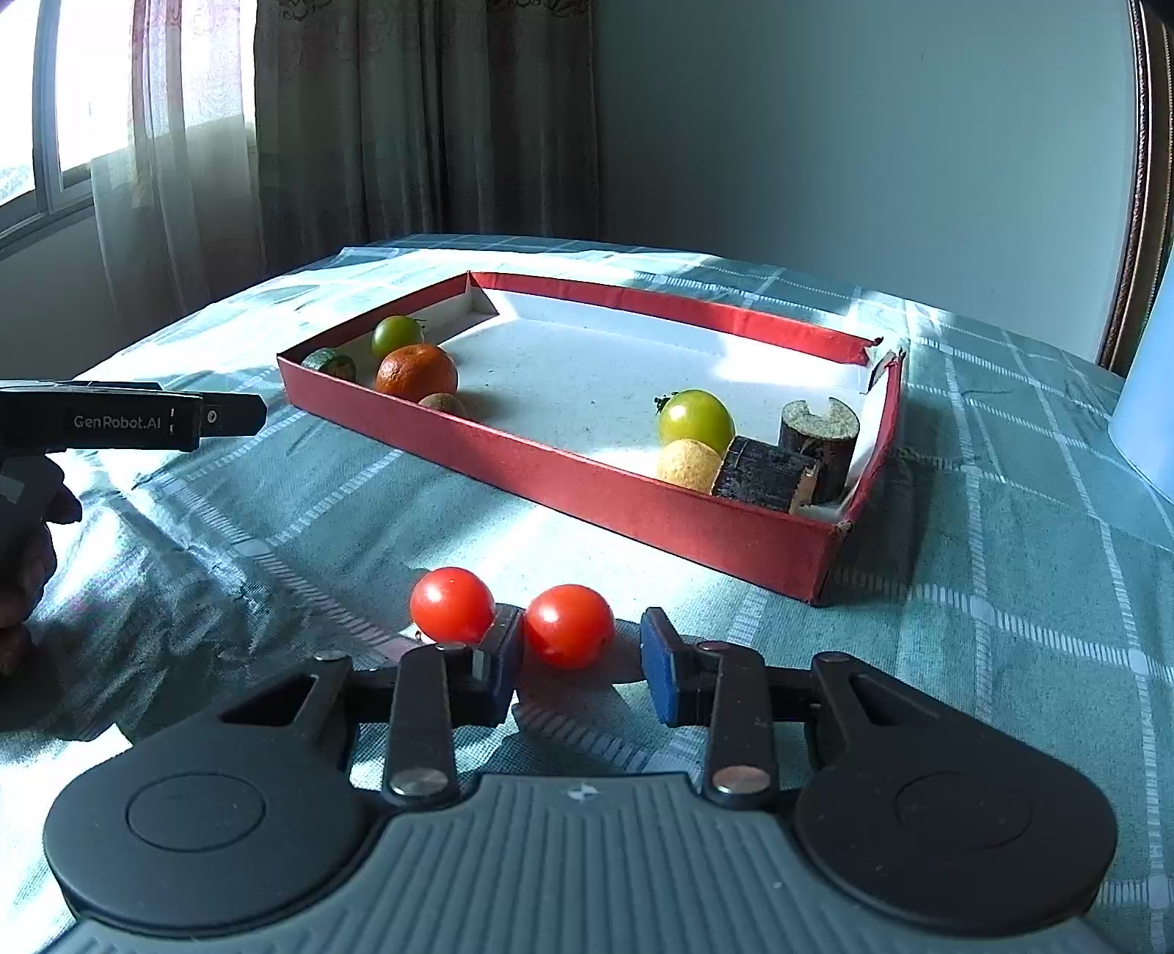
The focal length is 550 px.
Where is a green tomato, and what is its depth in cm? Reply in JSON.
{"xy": [687, 415], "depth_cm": 22.9}
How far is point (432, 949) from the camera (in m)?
0.03
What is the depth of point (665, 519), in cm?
19.1
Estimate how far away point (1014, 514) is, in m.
0.21
